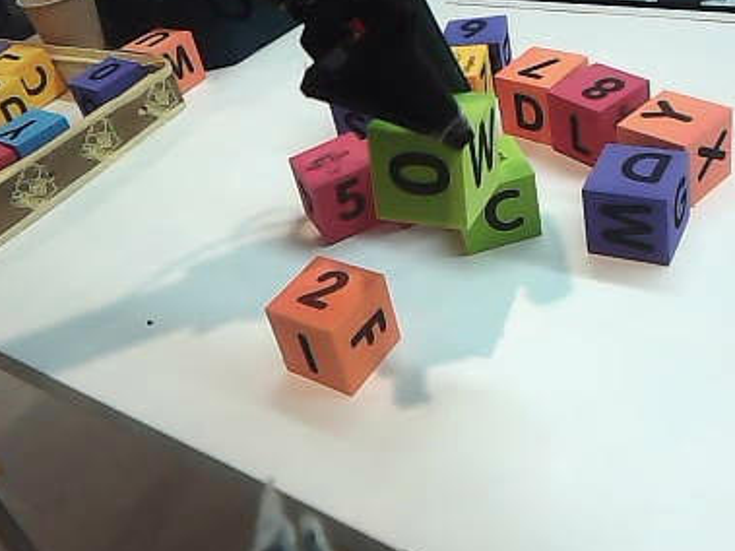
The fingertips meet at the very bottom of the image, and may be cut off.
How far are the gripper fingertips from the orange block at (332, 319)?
~383 millimetres
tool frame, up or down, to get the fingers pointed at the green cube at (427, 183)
Down
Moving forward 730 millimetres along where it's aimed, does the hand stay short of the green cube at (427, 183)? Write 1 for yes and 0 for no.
0
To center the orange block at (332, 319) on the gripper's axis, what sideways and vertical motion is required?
Left: 21 millimetres; down: 222 millimetres
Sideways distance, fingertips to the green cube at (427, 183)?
Right: 27 millimetres
